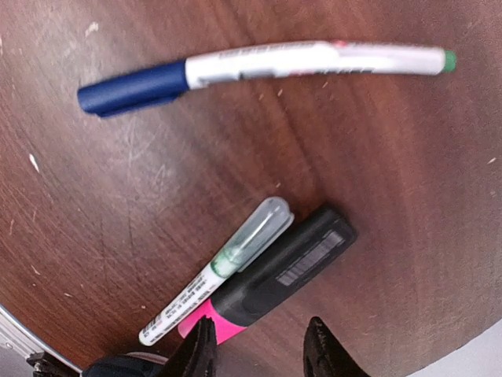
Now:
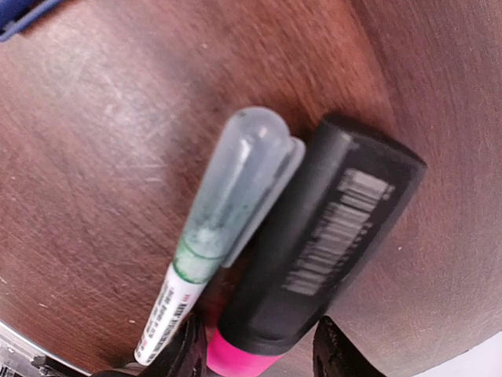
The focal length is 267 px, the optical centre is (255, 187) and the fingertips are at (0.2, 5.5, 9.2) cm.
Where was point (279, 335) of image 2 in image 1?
[256, 310]
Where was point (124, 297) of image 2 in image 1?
[143, 285]
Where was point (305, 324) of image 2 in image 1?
[275, 304]
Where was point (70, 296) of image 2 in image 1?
[98, 285]
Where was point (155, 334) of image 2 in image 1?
[174, 314]
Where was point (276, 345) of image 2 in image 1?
[251, 317]
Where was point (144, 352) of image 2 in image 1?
[153, 331]
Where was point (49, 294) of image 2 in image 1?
[79, 284]
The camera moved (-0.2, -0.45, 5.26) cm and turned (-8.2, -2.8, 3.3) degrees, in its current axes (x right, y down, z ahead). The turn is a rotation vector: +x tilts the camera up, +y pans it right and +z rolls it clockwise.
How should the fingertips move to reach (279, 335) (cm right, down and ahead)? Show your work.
In image 1: (256, 310)
Lens distortion: noticeable, but triangulation still works here
With the camera's turn undone = (256, 310) rotated by (8.2, 2.8, -3.3) degrees = (274, 266)
Disparity in y = 266 - 335 = -69 px
Pixels from centre = 266 - 187 = 79 px
Depth = (focal length · move down - pixels from centre · move ahead) / disparity = (267 · (-0.45) - 79 · 5.26) / (-69) = (-120.15 - 415.54) / (-69) = -535.69 / (-69) = 7.8 cm
Right of the camera ≈ 0.8 cm
Down from the camera ≈ 4.8 cm
From the fingertips = (right, down, depth) - fingertips = (0.8, 4.8, 7.8) - (0.2, 5.5, 9.2) = (0.6, -0.7, -1.4) cm
If I closed now, would that point be between the fingertips? maybe
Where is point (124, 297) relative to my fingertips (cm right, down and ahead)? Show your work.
In image 1: (143, 285)
Lens distortion: noticeable, but triangulation still works here
With the camera's turn undone = (143, 285) rotated by (8.2, 2.8, -3.3) degrees = (167, 248)
Disparity in y = 248 - 297 = -49 px
Pixels from centre = 248 - 187 = 61 px
Depth = (focal length · move down - pixels from centre · move ahead) / disparity = (267 · (-0.45) - 61 · 5.26) / (-49) = (-120.15 - 320.86) / (-49) = -441.01 / (-49) = 9.0 cm
Right of the camera ≈ -5.1 cm
Down from the camera ≈ 4.3 cm
From the fingertips = (right, down, depth) - fingertips = (-5.1, 4.3, 9.0) - (0.2, 5.5, 9.2) = (-5.3, -1.2, -0.2) cm
If I closed now, would that point be between the fingertips? no
